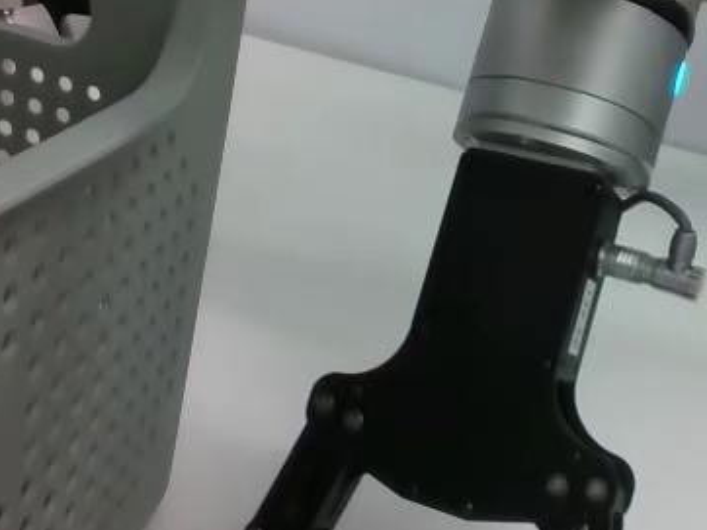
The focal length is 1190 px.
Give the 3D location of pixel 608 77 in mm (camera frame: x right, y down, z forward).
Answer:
(63, -47, 291)

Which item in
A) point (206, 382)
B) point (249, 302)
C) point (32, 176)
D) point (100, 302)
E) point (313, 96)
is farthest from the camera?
point (313, 96)

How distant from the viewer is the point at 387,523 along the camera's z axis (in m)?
0.395

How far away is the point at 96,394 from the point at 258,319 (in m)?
0.221

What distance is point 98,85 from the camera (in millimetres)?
374

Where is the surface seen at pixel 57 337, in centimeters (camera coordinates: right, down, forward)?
(-6.1, 1.5, 25.4)

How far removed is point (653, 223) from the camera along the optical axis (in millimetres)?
686

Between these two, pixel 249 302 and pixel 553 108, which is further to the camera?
pixel 249 302

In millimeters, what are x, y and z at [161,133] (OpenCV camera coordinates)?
(-44, -30, 277)

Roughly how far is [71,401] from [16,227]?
0.060 meters

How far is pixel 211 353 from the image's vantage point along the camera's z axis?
47.4 cm

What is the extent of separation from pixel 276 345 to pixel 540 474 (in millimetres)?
211

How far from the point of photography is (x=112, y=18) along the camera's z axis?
0.364 m

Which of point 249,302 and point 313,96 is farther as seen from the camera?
point 313,96

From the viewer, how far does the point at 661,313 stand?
578 mm

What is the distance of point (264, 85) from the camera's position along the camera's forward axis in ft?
2.603

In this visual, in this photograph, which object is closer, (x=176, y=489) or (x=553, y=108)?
(x=553, y=108)

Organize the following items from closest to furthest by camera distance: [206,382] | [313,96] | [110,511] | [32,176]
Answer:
[32,176], [110,511], [206,382], [313,96]

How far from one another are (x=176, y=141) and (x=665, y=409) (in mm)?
282

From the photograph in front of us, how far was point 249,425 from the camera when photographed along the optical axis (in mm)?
433

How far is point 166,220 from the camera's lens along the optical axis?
300mm

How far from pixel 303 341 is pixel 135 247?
21.7 cm

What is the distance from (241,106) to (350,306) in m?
0.259
